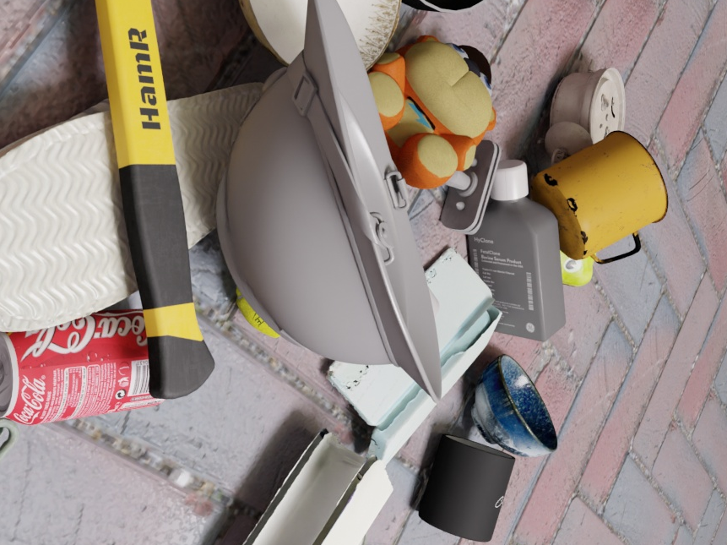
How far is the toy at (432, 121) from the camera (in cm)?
62.6
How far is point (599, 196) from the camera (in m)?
0.722
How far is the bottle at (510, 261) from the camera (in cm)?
77.0
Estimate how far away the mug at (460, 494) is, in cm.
81.0
